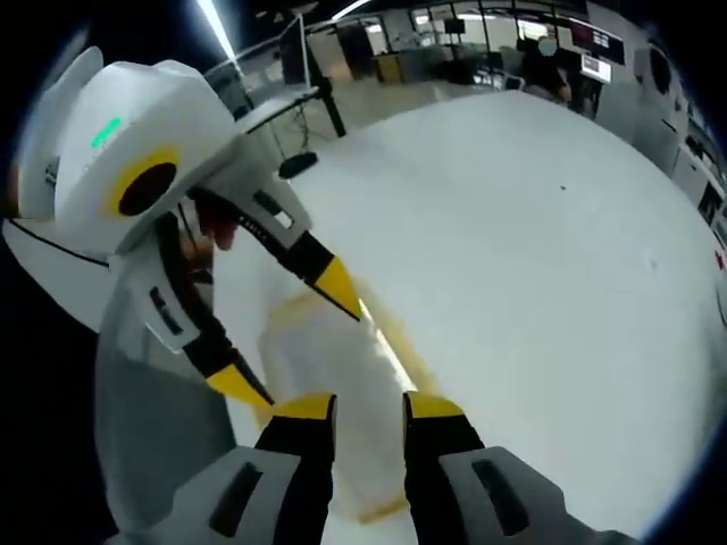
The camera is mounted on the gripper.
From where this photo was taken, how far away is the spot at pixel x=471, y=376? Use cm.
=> 19.4 centimeters
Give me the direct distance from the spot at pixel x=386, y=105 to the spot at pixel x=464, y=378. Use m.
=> 3.569 meters
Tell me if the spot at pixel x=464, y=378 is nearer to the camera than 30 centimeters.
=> yes
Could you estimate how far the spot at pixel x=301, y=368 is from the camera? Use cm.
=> 24.3 centimeters
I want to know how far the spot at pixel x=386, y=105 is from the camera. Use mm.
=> 2700 millimeters
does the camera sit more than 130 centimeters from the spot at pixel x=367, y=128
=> no
